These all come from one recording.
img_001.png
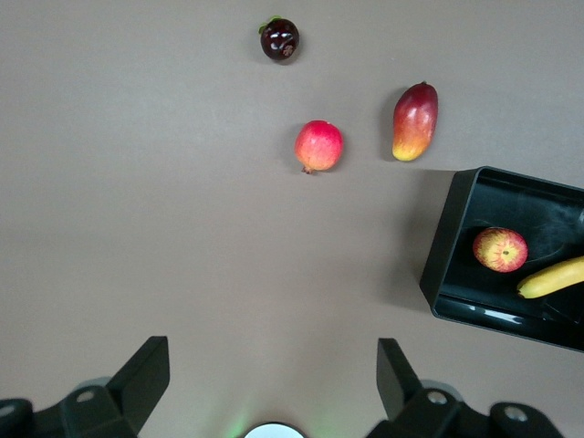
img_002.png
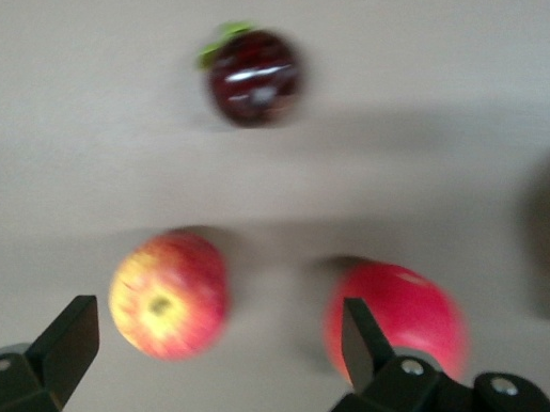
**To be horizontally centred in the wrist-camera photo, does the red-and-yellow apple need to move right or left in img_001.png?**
left

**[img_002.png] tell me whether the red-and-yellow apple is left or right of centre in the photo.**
left

